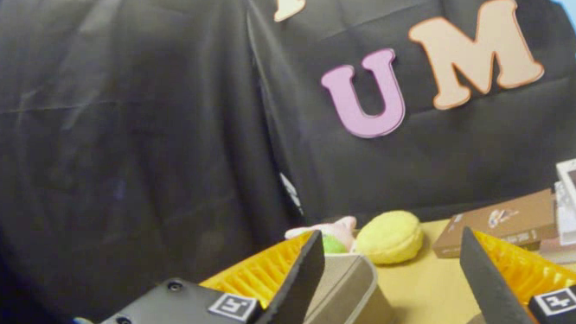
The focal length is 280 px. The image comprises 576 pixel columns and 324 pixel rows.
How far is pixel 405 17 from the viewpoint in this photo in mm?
762

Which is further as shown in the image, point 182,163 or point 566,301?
point 182,163

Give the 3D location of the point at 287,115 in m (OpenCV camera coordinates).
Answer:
(-0.006, -0.221, 1.188)

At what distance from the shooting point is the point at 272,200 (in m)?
1.13

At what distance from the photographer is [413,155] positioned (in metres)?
0.90

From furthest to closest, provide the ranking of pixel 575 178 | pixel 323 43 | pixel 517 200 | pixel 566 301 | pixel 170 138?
pixel 323 43, pixel 170 138, pixel 517 200, pixel 575 178, pixel 566 301

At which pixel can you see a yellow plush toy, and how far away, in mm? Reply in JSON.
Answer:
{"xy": [390, 236], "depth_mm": 586}

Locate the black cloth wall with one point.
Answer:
(121, 130)

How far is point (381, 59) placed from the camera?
868 millimetres

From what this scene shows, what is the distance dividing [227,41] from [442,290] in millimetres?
1211

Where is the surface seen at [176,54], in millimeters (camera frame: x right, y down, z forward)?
(-440, -401, 910)

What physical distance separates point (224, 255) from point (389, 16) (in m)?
1.08

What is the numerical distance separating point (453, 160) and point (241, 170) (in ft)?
2.46

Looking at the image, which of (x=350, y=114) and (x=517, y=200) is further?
(x=350, y=114)

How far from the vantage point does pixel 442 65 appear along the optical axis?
2.405 ft

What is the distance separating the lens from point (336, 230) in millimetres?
740

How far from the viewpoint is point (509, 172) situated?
686 mm

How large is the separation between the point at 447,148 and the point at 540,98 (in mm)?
360

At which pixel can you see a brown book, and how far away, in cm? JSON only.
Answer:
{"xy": [498, 221], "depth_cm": 46.6}

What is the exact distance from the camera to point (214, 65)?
1042 mm
